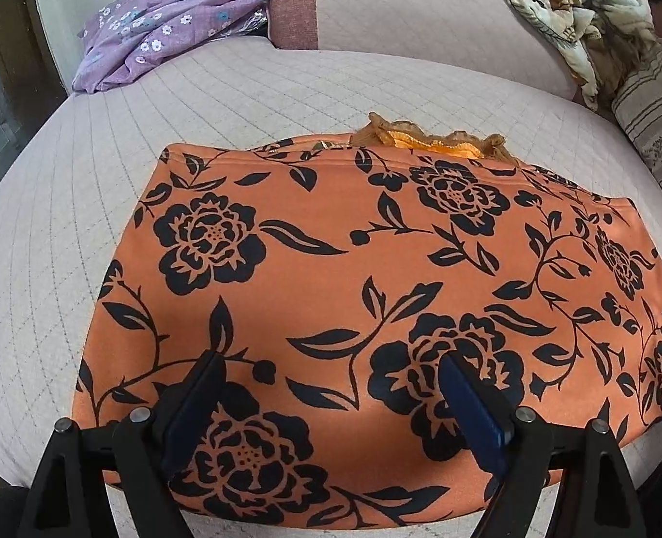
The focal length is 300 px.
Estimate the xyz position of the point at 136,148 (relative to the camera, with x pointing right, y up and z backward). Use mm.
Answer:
(-215, 134, -258)

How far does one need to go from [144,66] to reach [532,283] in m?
0.645

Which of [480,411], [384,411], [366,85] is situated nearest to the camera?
[480,411]

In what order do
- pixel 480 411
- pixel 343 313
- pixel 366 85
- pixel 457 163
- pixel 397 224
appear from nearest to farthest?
pixel 480 411, pixel 343 313, pixel 397 224, pixel 457 163, pixel 366 85

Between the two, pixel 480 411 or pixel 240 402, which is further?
pixel 240 402

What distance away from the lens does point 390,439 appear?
110 mm

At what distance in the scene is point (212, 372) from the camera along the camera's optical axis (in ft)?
0.314

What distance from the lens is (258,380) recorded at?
125 millimetres

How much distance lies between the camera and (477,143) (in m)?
0.252

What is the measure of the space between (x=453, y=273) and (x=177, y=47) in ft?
1.961

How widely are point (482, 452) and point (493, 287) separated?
10.7cm

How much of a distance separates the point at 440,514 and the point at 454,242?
15.0cm

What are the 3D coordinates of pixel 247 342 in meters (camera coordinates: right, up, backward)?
(-0.040, -0.035, -0.134)

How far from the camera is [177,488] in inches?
3.62

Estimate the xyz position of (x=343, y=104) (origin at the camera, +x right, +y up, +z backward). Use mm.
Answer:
(15, 189, -304)

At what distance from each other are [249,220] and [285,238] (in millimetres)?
27

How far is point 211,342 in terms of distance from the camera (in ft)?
0.440

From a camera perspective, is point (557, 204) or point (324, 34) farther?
point (324, 34)

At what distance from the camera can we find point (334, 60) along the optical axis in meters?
0.398

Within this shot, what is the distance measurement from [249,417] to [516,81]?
718mm

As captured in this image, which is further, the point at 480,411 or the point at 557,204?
the point at 557,204

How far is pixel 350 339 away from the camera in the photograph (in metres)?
0.136

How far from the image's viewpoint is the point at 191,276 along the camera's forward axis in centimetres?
15.3
